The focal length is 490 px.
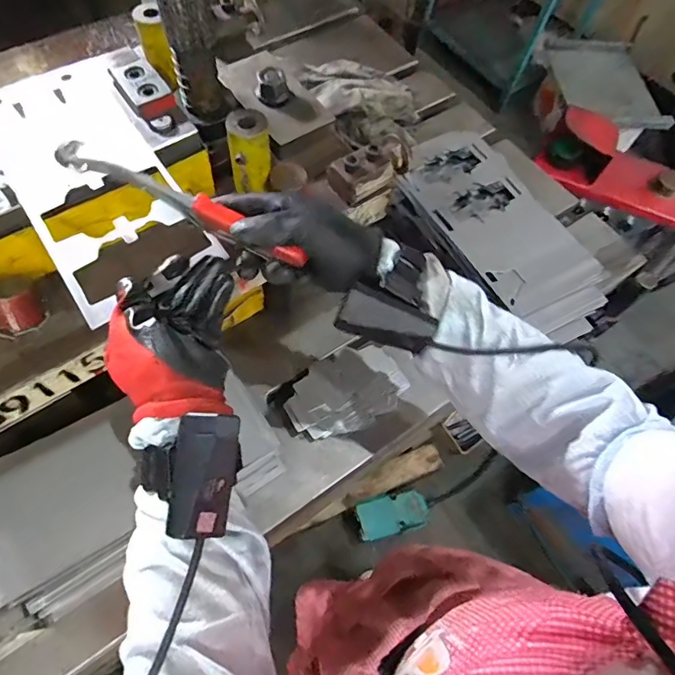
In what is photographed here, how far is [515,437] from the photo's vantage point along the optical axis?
1.232 feet

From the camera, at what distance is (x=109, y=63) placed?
1.616ft

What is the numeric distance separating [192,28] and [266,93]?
0.142 meters

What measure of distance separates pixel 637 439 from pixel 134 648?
332 millimetres

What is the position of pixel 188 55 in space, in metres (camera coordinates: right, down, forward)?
(-0.144, -0.273, 0.461)

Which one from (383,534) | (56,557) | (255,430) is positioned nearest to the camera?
(56,557)

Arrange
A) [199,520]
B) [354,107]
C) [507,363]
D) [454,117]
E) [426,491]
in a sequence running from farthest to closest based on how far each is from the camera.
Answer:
[426,491] → [454,117] → [354,107] → [507,363] → [199,520]

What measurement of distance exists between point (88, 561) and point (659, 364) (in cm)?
175.1

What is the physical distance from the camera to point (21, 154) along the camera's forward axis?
1.418 ft

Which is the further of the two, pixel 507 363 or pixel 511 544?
pixel 511 544

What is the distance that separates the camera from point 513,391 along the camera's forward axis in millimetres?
357

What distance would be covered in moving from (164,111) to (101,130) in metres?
0.061

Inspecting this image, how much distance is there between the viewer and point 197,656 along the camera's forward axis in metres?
0.278

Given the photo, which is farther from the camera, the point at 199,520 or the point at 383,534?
the point at 383,534

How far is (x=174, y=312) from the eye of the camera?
37.8 centimetres

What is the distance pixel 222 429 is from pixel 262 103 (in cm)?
44.3

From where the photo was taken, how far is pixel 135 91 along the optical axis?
459mm

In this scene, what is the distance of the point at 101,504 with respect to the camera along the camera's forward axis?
481mm

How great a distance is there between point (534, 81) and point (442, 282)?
2.563 meters

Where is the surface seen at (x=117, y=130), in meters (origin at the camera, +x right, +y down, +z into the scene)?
(-0.208, -0.195, 0.449)

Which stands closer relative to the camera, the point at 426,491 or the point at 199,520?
the point at 199,520

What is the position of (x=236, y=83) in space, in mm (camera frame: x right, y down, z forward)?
(-125, -312, 589)

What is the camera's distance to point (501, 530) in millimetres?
1520
